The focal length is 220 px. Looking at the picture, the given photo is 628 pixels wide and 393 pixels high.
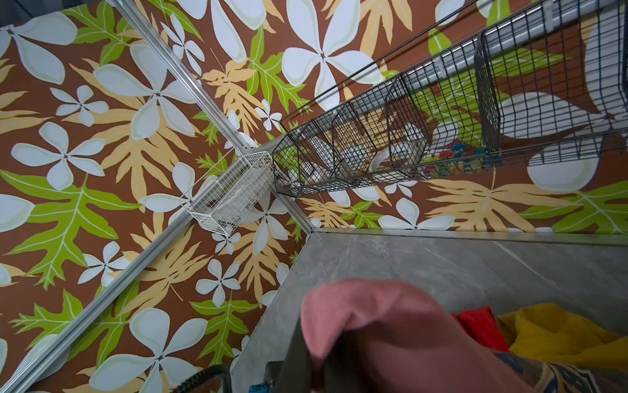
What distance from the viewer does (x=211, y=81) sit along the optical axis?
2.230 ft

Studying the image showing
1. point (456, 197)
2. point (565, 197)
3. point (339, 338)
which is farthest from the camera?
point (456, 197)

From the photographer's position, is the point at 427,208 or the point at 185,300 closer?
the point at 427,208

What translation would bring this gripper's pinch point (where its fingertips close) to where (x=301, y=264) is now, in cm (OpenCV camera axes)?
(-4.4, 19.4, 74.8)

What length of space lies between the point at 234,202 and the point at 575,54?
0.700 meters

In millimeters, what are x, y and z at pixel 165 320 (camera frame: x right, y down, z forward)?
(-423, 334, 631)

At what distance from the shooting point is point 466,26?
12.18 inches

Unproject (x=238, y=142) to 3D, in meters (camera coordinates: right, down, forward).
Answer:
(-0.275, -0.181, 0.806)

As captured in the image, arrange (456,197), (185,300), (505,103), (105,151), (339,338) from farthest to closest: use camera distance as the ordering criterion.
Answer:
(185,300) > (105,151) > (456,197) > (505,103) > (339,338)

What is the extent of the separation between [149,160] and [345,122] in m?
0.567

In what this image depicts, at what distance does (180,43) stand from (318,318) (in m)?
0.807

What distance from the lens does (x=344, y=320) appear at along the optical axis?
2.99 inches

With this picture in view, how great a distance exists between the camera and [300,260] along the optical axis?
863 mm

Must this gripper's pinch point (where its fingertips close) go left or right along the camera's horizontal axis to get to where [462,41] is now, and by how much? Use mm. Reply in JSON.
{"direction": "right", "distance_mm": 203}

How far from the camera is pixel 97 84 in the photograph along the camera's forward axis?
577mm

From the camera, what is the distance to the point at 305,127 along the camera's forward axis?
1.823ft

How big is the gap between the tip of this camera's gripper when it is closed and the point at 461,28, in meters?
0.410

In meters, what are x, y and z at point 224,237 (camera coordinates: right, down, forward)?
(-0.309, 0.135, 0.767)

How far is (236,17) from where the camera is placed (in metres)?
0.479

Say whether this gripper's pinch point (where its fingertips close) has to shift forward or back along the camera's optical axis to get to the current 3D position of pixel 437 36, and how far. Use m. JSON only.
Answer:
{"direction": "forward", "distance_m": 0.239}

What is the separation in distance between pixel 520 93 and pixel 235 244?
2.657ft

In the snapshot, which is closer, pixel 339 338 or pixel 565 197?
pixel 339 338

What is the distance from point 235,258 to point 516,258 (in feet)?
2.535

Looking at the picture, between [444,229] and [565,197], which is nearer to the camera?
[565,197]

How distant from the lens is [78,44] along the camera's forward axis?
1.836 ft

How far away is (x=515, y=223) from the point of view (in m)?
0.483

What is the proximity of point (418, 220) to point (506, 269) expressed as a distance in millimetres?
222
